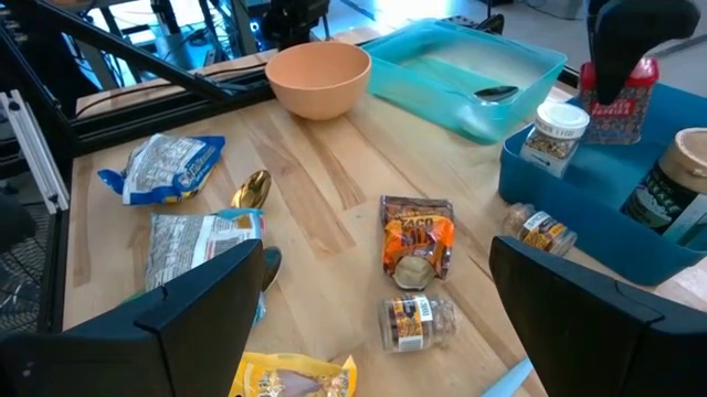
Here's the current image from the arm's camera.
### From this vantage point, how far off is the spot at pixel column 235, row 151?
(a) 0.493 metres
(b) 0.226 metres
a

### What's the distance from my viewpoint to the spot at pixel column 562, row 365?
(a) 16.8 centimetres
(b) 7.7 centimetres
b

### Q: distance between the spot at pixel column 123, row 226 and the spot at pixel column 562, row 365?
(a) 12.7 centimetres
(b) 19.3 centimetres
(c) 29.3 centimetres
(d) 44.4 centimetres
d

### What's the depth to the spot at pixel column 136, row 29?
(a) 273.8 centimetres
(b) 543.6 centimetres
a

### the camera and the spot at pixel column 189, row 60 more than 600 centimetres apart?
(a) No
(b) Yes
a

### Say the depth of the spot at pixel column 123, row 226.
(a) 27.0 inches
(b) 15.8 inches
b

